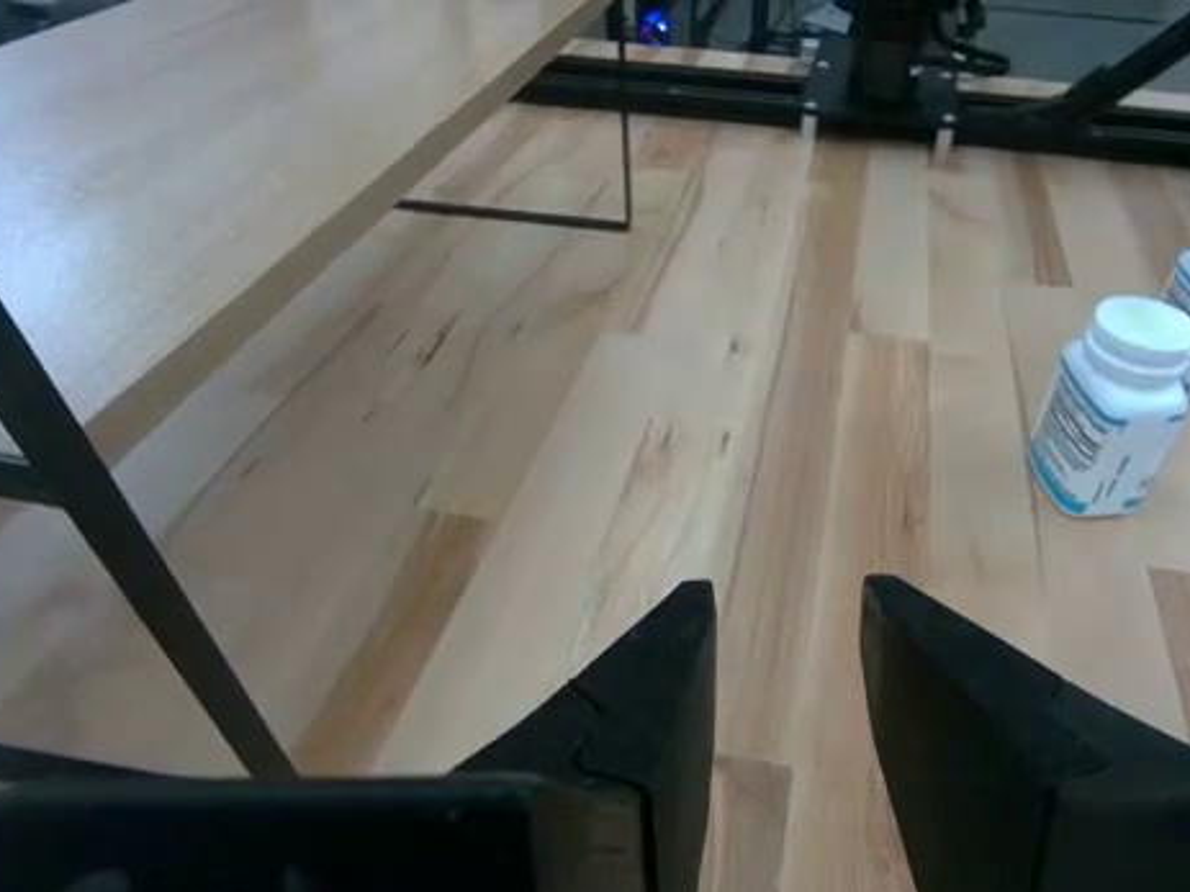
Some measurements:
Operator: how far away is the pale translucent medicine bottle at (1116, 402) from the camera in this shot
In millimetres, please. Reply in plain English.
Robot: It's roughly 320mm from the lens.
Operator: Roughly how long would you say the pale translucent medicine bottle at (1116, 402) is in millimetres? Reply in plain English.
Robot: Maybe 92mm.
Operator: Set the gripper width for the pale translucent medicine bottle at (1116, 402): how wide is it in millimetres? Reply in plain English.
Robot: Looks like 51mm.
